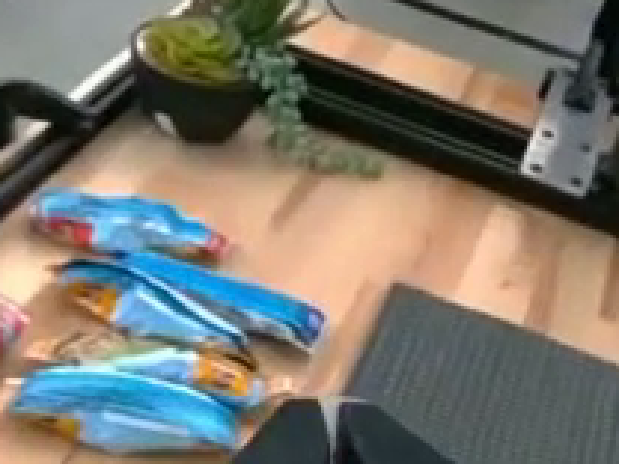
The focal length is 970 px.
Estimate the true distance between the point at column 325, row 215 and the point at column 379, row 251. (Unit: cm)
4.6 cm.
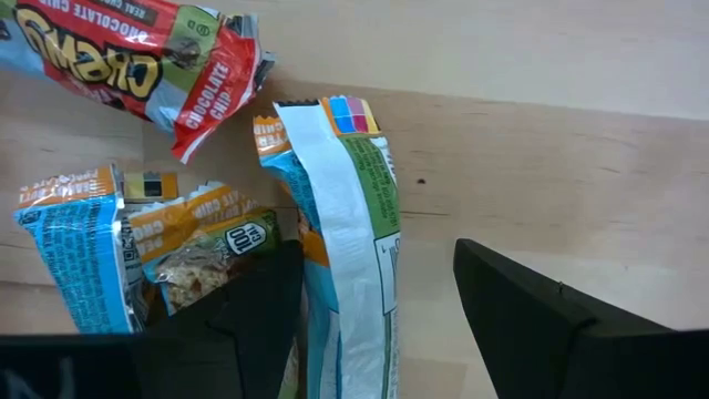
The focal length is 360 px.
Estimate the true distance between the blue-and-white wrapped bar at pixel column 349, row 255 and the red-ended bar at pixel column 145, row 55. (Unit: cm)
6.5 cm.
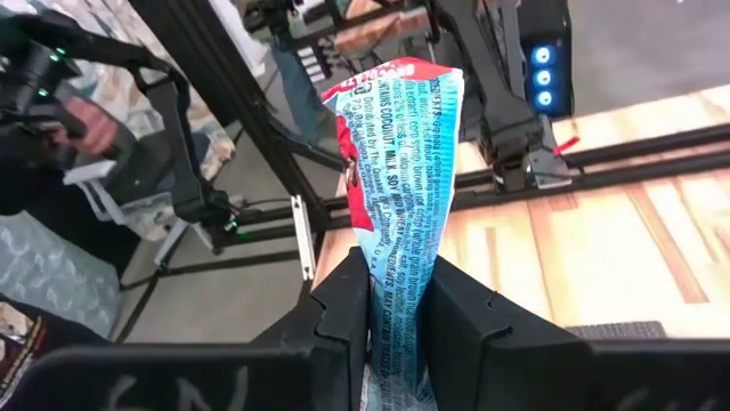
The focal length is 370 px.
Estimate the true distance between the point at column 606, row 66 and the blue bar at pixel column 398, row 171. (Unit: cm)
262.2 cm.
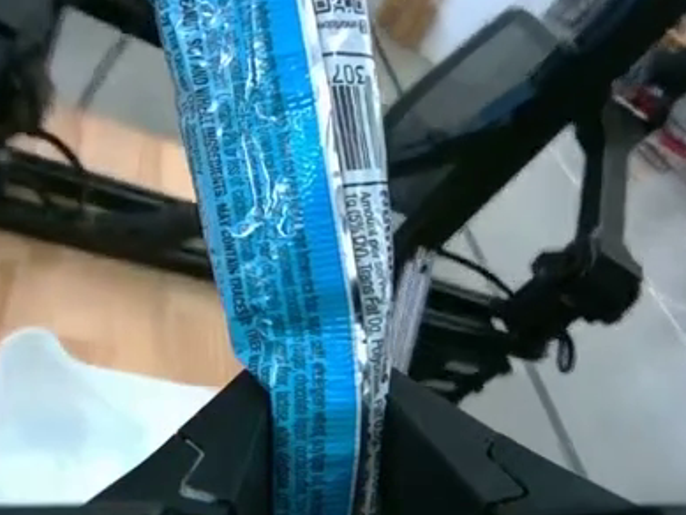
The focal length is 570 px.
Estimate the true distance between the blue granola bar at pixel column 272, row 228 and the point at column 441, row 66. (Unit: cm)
169.3 cm.
